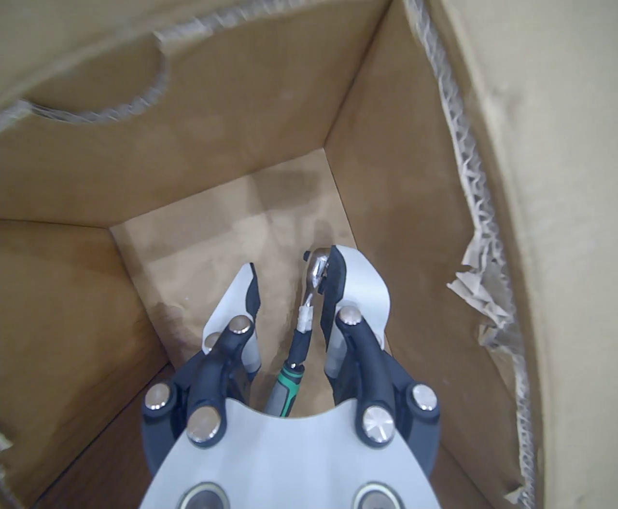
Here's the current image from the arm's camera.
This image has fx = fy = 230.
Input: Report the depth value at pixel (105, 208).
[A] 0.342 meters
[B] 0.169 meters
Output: [B] 0.169 meters
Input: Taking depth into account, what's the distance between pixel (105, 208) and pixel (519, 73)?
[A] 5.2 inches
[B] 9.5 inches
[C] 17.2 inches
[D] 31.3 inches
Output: [B] 9.5 inches
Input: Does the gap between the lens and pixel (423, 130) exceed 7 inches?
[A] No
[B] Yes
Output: [A] No
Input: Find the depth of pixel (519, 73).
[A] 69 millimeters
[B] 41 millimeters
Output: [A] 69 millimeters
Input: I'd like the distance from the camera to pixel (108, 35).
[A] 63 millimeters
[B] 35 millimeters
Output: [A] 63 millimeters
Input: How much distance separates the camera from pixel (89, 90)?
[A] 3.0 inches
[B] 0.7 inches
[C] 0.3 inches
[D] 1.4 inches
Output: [A] 3.0 inches
